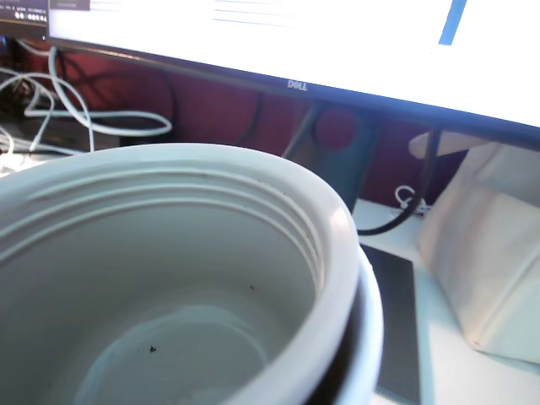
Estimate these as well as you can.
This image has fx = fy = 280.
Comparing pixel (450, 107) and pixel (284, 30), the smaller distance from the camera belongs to pixel (450, 107).
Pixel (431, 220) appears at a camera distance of 13 inches.
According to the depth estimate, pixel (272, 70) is 7 inches from the camera.
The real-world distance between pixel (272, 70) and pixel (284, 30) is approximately 1 inch.
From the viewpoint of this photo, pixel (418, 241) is 14 inches away.
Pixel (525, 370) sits 8 inches from the camera.
